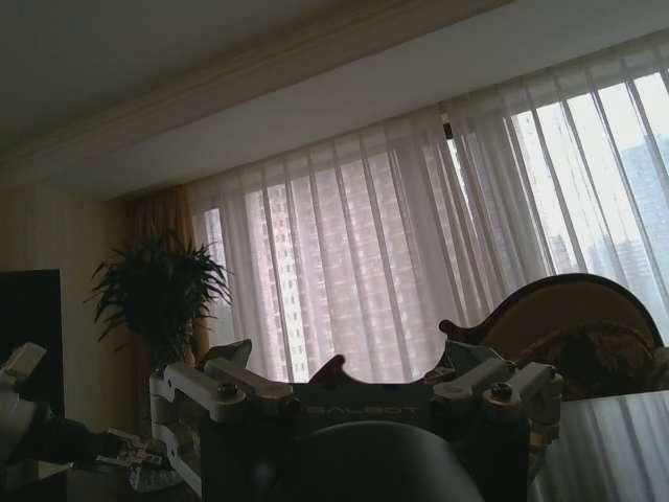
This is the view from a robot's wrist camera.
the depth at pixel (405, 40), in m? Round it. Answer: 1.86 meters
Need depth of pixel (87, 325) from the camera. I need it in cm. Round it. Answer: 266 centimeters
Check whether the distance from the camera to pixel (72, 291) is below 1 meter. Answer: nope
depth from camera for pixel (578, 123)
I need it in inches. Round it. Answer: 95 inches
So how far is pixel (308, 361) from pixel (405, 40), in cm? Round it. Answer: 193 centimeters
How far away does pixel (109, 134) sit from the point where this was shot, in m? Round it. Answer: 2.35 meters
